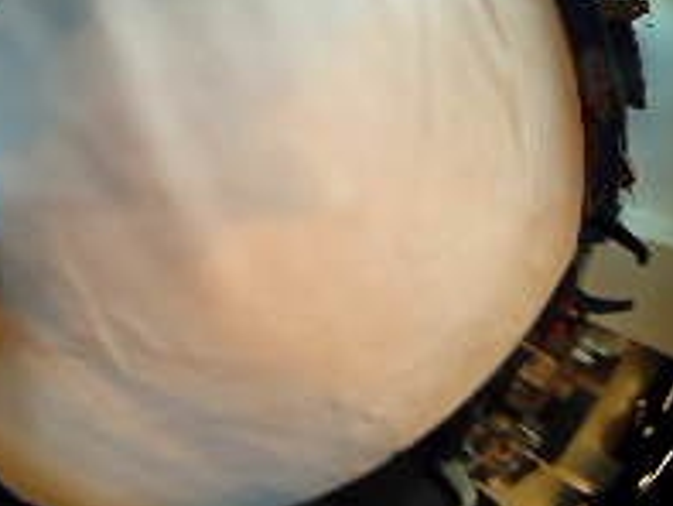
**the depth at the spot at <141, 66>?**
Approx. 9.4 cm

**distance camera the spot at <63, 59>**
Approx. 7.0 cm

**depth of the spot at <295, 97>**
Approx. 13.6 cm

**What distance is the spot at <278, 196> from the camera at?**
Approx. 14.1 cm

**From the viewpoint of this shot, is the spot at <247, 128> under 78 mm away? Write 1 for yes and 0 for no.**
0

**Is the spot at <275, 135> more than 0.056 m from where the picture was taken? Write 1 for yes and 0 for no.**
1

